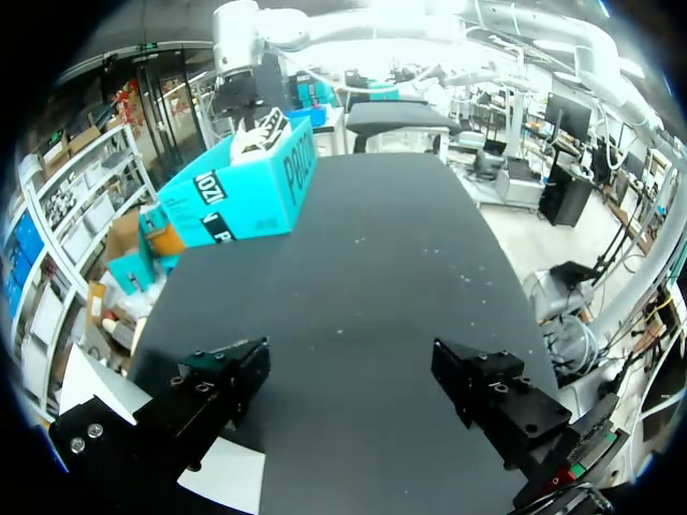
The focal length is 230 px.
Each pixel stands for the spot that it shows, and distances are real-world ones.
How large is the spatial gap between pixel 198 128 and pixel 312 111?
293.3 cm

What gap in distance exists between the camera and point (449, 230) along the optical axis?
39.1cm

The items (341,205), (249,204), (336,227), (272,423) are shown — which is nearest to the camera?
(272,423)

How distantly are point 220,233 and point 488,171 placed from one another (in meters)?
2.40

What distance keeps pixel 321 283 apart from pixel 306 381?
5.74 inches

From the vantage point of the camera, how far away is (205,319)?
0.997ft

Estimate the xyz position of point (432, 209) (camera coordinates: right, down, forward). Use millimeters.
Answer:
(169, -112, 439)

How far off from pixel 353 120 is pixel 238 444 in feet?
4.81

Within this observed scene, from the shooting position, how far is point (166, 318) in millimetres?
308

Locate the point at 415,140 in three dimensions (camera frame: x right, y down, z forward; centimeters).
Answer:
(92.2, -174.2, 275.8)

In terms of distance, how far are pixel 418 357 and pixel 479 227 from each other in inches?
11.45

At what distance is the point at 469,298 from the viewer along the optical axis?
28.7 centimetres

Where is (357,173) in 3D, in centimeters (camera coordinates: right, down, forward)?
(2.1, -24.8, 58.7)

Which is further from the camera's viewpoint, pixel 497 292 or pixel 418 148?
pixel 418 148

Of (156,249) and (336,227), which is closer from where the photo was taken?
(336,227)

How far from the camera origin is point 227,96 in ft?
1.05

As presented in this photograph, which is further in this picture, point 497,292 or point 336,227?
point 336,227

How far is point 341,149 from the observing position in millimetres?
1345

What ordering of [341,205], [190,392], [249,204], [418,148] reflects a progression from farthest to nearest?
1. [418,148]
2. [341,205]
3. [249,204]
4. [190,392]

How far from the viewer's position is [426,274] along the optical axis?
0.33 m

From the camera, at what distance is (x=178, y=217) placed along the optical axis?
0.37 meters

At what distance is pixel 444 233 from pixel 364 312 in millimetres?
215

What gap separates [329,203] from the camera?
488 mm
